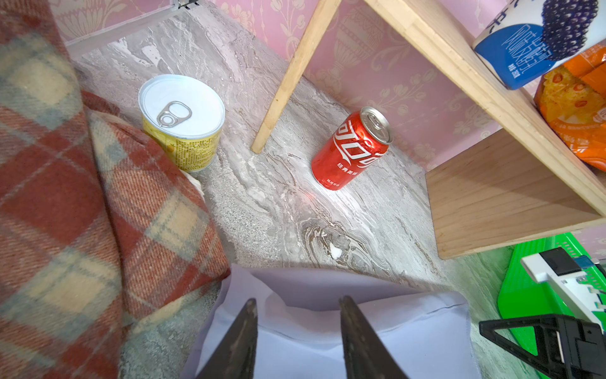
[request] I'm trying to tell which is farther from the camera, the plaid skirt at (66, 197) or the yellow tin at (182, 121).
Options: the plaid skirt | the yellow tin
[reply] the yellow tin
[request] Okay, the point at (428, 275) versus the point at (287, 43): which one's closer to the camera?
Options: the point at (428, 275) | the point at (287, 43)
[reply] the point at (428, 275)
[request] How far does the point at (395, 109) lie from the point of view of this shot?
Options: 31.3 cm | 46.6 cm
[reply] 46.6 cm
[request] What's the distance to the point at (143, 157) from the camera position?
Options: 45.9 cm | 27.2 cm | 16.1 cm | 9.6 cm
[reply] 16.1 cm
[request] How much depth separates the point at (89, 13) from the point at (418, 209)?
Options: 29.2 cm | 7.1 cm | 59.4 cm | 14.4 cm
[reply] 14.4 cm
